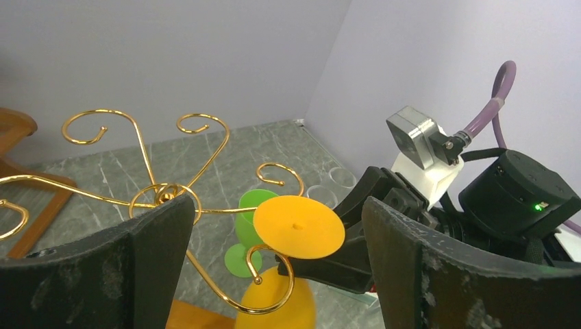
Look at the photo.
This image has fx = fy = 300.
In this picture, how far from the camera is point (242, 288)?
54.3 centimeters
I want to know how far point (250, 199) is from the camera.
50.0 centimeters
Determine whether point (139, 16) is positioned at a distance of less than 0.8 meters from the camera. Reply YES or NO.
YES
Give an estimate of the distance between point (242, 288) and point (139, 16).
53.8 centimeters
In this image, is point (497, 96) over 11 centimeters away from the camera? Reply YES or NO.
YES
